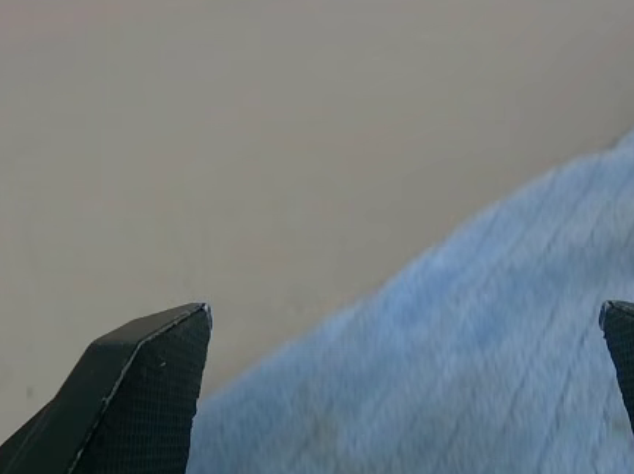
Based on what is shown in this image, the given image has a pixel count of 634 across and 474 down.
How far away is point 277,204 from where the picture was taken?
0.257 meters

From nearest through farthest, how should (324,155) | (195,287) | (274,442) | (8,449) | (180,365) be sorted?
1. (8,449)
2. (180,365)
3. (274,442)
4. (195,287)
5. (324,155)

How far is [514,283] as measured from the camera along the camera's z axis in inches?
7.71

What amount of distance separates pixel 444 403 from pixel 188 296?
0.337ft

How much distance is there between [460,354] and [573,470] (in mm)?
46

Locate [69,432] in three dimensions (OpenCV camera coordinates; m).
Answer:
(-0.027, 0.022, 0.064)

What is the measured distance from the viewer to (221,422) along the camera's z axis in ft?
0.544

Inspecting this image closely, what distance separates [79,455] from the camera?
0.061 m

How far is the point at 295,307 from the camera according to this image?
206 mm

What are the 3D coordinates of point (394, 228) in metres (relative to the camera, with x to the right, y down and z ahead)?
(0.032, -0.003, 0.236)

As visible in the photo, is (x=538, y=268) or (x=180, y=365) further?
(x=538, y=268)

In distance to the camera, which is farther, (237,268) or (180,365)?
(237,268)

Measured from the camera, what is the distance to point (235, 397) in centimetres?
17.2

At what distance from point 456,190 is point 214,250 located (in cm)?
10.7

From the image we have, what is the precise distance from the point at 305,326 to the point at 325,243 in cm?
4.5

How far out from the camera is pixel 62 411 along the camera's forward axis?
0.219 ft

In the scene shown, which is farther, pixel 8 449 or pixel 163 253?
pixel 163 253

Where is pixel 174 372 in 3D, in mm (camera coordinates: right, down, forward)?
(-22, 21, 89)

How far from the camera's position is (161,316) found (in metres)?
0.097

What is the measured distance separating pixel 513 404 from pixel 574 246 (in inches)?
2.94

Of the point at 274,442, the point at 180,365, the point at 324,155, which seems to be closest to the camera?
the point at 180,365

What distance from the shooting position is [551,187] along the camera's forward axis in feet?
0.768

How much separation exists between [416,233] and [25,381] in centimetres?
14.9
